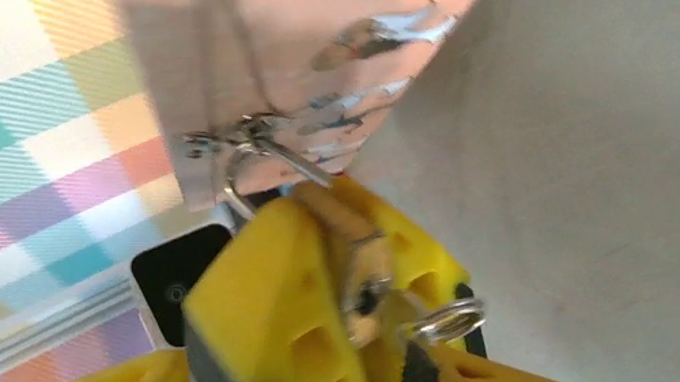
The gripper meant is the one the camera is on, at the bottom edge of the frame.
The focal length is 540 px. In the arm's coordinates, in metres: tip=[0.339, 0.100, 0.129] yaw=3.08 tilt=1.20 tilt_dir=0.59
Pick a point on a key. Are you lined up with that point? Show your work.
Key: at (371, 291)
Going straight down, the gripper lands: right of the image
Gap right in the image ≈ -0.009 m
Gap up in the image ≈ -0.013 m
Image right, in the arm's axes = (cos(yaw), sin(yaw)) = (cos(3.08), sin(3.08)) = (-0.998, 0.062)
Image up, in the arm's axes = (-sin(yaw), cos(yaw)) = (-0.062, -0.998)
Move = gap right × image right + gap up × image up = -0.009 × (-0.998, 0.062) + (-0.013) × (-0.062, -0.998) = (0.010, 0.012) m
Target = tip + move = (0.339, 0.100) + (0.010, 0.012) = (0.349, 0.112) m
Length of the move = √(0.010² + 0.012²) = 0.016 m
Lined up (within 0.02 m)? 0.016 < 0.02, so yes
